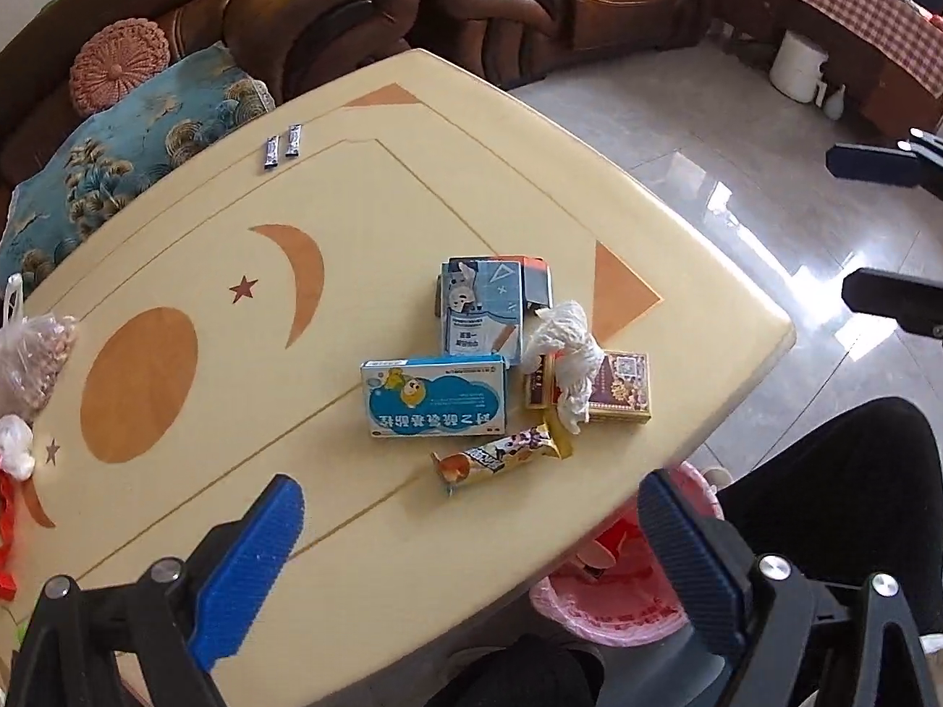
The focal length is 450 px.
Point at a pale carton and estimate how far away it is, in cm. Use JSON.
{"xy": [478, 313], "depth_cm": 34.8}
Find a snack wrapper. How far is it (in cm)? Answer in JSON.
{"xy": [500, 458], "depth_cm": 32.7}
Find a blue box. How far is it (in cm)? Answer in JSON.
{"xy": [435, 396], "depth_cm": 33.8}
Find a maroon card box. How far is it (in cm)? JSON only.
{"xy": [619, 389], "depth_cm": 34.9}
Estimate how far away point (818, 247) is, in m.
1.015
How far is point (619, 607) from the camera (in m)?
0.562
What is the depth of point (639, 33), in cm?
132.9
